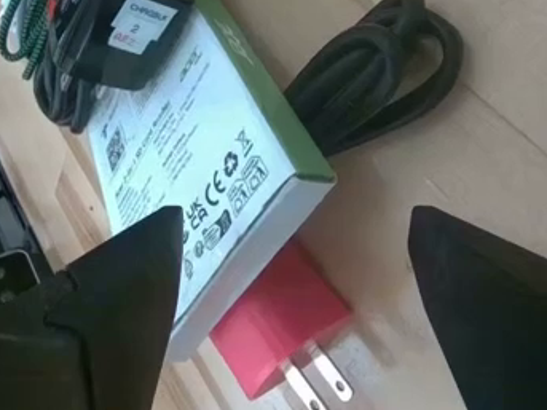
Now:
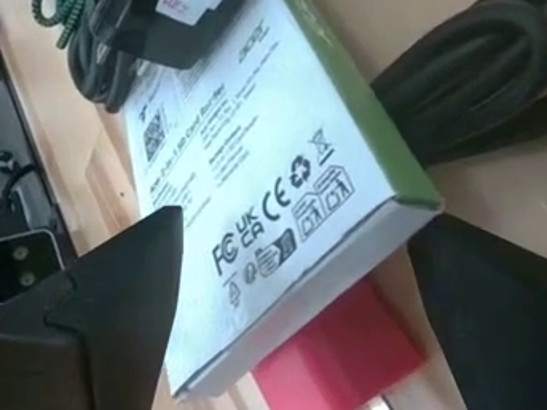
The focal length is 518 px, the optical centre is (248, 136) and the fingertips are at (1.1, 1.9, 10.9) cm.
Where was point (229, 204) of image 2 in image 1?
[180, 197]
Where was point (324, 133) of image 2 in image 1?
[245, 132]
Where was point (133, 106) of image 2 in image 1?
[95, 125]
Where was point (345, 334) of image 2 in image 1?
[281, 290]
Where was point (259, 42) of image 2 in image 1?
[194, 64]
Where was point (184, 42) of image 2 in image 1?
[134, 68]
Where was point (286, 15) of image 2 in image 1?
[214, 41]
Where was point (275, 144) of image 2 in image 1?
[211, 145]
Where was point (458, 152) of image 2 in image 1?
[352, 140]
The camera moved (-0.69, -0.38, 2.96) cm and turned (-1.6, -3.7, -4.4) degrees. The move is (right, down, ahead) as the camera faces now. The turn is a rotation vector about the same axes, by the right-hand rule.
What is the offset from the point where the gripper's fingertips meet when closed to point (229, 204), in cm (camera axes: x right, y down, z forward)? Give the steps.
Same point in image 1: (180, 197)
Lens distortion: small
With the camera's turn undone = (180, 197) rotated by (1.6, 3.7, 4.4) degrees = (210, 178)
Parallax in y = 178 - 204 = -26 px
Pixels from centre = 178 - 136 = 42 px
Depth = (focal length * move down - pixels from centre * move ahead) / parallax = (518 * (-0.38) - 42 * 2.96) / (-26) = (-196.84 - 124.32) / (-26) = -321.16 / (-26) = 12.4 cm
Right of the camera = (x - centre x) * depth / focal length = (229 - 248) * 12.4 / 518 = -0.5 cm
Down from the camera = (y - centre y) * depth / focal length = (204 - 136) * 12.4 / 518 = 1.6 cm
From the fingertips = (right, down, depth) - fingertips = (-0.5, 1.6, 12.4) - (1.1, 1.9, 10.9) = (-1.6, -0.3, 1.5) cm
Would the fingertips close on that exact spot? maybe
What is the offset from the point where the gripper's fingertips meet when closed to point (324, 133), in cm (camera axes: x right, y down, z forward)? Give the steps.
Same point in image 1: (245, 132)
Lens distortion: small
With the camera's turn undone = (245, 132) rotated by (1.6, 3.7, 4.4) degrees = (279, 119)
Parallax in x = 279 - 324 = -45 px
Pixels from centre = 279 - 248 = 31 px
Depth = (focal length * move right - pixels from centre * move ahead) / parallax = (518 * (-0.69) - 31 * 2.96) / (-45) = (-357.42 - 91.76) / (-45) = -449.18 / (-45) = 10.0 cm
Right of the camera = (x - centre x) * depth / focal length = (324 - 248) * 10.0 / 518 = 1.5 cm
Down from the camera = (y - centre y) * depth / focal length = (133 - 136) * 10.0 / 518 = -0.1 cm
From the fingertips = (right, down, depth) - fingertips = (1.5, -0.1, 10.0) - (1.1, 1.9, 10.9) = (0.4, -2.0, -0.9) cm
Would the fingertips close on that exact spot? no
